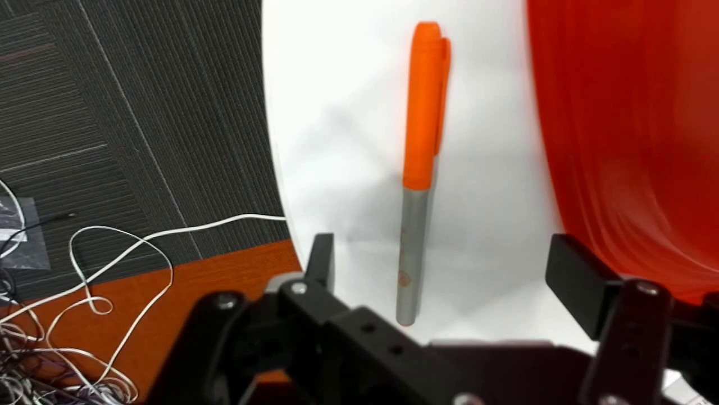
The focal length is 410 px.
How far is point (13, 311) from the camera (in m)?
1.11
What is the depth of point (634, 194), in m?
0.18
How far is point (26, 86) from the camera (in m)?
0.88
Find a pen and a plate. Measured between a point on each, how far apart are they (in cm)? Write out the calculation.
Pen: at (415, 180), depth ≈ 18.3 cm
Plate: at (618, 112), depth ≈ 16.9 cm
Difference across the image ≈ 8.5 cm
Depth difference = 18.3 - 16.9 = 1.4 cm
Straight-line distance = √(difference across the image² + depth difference²) = √(8.5² + 1.4²) = 8.6 cm
